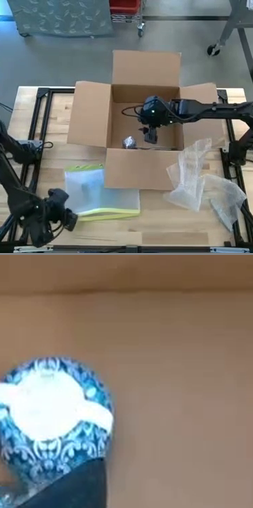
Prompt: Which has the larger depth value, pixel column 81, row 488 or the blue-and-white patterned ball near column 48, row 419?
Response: the blue-and-white patterned ball near column 48, row 419

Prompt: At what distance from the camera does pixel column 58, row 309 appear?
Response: 27.5 cm

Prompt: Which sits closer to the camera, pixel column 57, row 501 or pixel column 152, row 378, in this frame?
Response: pixel column 57, row 501

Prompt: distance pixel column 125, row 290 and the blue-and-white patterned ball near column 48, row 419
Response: 11.6 cm

